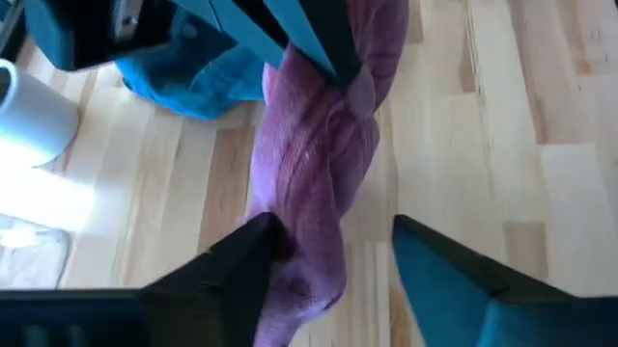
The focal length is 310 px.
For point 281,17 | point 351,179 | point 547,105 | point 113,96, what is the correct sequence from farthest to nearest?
point 113,96
point 547,105
point 351,179
point 281,17

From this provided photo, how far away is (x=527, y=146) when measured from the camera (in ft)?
0.901

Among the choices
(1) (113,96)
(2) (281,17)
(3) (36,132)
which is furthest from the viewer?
(1) (113,96)

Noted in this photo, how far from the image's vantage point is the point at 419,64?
32.2 cm

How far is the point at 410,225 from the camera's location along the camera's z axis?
0.096 m

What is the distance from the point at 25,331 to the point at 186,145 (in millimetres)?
325

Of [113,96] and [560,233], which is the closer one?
[560,233]

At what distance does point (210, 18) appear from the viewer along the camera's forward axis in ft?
0.311

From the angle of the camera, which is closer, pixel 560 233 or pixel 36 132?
pixel 560 233

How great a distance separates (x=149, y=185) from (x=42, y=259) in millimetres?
133

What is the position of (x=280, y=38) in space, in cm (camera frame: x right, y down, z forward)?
(-0.9, -4.0, 8.9)

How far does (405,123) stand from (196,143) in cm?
21.8

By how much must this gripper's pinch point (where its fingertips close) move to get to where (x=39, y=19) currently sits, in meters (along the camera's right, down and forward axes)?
(-0.112, -0.078, 0.007)

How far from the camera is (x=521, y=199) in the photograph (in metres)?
0.261

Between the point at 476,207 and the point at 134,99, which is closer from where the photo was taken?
the point at 476,207

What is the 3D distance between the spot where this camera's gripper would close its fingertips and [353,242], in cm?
17.0

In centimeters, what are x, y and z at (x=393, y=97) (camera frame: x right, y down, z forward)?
(8.2, -7.9, 31.4)

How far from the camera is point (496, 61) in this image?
308mm

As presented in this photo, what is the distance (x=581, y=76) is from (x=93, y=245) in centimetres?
50.3

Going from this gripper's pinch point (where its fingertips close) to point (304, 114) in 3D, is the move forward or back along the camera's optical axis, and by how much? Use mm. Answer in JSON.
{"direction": "back", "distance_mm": 19}

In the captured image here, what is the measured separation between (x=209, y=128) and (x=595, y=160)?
36.2 centimetres

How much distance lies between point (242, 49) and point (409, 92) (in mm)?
168

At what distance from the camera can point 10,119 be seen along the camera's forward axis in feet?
1.020

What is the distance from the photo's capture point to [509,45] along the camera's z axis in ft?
1.020

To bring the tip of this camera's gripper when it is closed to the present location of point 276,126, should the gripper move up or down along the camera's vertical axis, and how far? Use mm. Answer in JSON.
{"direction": "up", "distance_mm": 34}

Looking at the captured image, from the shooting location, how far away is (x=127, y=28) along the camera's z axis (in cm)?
13.9

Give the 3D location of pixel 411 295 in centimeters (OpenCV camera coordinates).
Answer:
(3.0, 3.5, 9.2)
